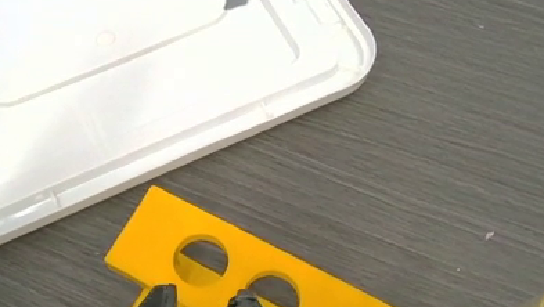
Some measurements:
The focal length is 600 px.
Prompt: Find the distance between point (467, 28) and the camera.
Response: about 41.2 centimeters

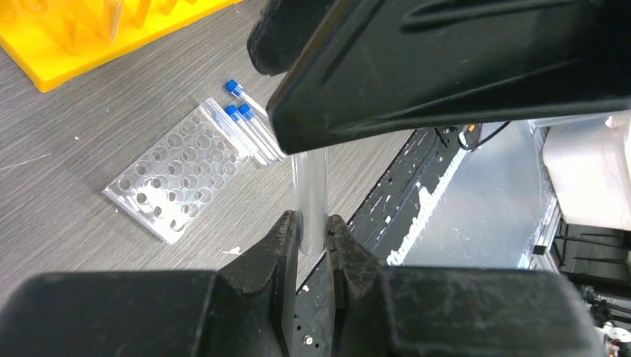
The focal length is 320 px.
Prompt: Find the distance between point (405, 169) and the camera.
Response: about 54.6 centimeters

